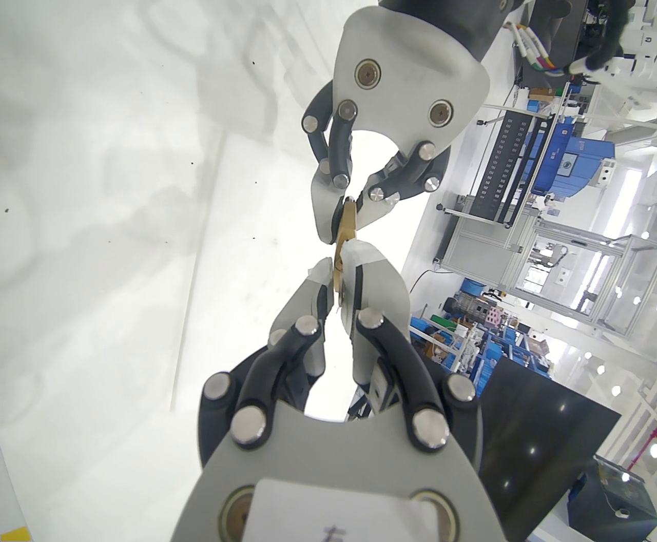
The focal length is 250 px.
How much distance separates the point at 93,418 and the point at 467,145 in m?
3.293

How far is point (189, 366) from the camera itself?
244 millimetres

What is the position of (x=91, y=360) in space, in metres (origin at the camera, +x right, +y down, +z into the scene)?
(-0.192, 0.081, 0.178)

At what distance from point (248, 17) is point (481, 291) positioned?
598.0cm

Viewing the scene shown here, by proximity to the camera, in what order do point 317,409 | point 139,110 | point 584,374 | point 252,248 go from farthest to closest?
point 584,374 > point 317,409 > point 252,248 > point 139,110

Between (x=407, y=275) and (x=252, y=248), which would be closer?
(x=252, y=248)

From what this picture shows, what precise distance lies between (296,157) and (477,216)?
104.03 inches

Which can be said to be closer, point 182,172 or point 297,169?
point 182,172

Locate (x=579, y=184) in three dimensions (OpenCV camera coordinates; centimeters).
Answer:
(431.6, -130.3, 394.4)

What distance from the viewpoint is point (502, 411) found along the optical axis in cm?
188.2

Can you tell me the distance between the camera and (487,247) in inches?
108.27

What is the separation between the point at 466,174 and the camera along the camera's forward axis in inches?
114.93

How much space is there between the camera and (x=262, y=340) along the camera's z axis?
30.4 centimetres

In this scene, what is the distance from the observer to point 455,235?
2968 mm

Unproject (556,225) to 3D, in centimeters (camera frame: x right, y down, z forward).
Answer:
(231.0, -34.8, 238.3)

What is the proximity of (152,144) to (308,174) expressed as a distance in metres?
0.147

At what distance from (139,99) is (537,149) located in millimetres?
2977

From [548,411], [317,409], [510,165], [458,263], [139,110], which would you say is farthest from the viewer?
[458,263]

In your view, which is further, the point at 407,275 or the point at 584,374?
the point at 584,374

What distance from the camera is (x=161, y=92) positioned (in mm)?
156

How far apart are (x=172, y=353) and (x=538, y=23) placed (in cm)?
460.6

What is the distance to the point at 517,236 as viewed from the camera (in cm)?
251.5

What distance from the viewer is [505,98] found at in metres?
3.164
